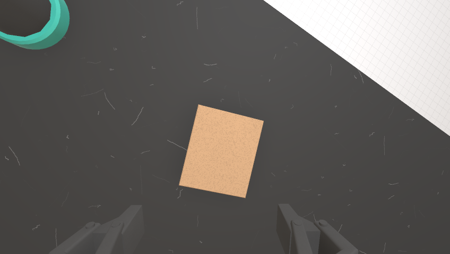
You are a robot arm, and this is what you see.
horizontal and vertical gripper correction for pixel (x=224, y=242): 1.1 centimetres to the right and 14.2 centimetres down
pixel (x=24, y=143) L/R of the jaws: left
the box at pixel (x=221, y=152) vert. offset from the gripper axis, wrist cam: 0.7 centimetres up
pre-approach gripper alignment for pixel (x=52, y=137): 22.4 centimetres to the left and 2.6 centimetres up
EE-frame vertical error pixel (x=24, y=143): 1.9 centimetres up
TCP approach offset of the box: 12.4 centimetres
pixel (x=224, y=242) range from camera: 29.5 centimetres
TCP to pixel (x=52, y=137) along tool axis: 13.2 centimetres
